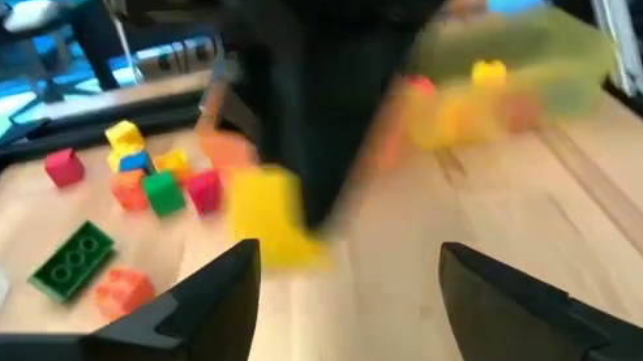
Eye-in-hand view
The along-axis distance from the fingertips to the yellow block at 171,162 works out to 32.7 centimetres.
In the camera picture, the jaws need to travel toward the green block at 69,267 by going down.
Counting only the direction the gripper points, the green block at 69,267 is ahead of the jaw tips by 21.1 centimetres.
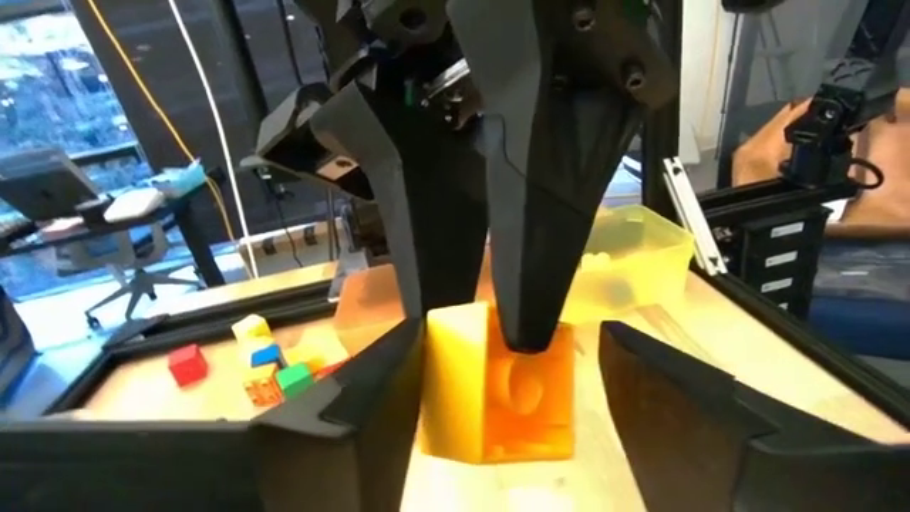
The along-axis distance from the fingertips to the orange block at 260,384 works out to 28.5 centimetres.
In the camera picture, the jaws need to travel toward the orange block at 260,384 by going down.
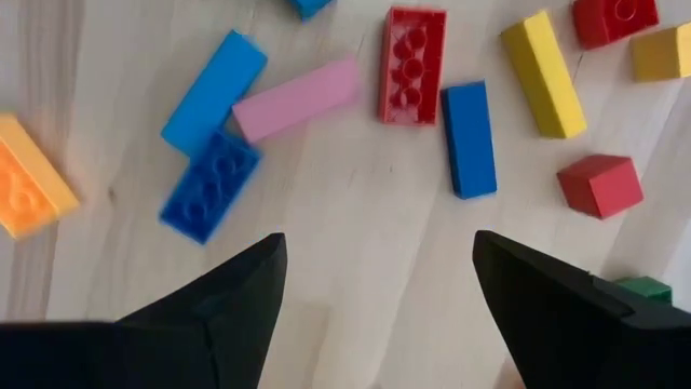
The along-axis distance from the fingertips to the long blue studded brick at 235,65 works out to 11.7 centimetres.
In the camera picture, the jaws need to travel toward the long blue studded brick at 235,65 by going up.
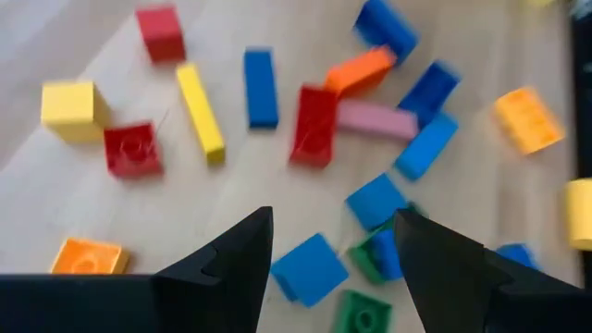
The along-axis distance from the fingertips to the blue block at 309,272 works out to 3.8 centimetres.
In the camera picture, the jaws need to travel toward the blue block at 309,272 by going down.
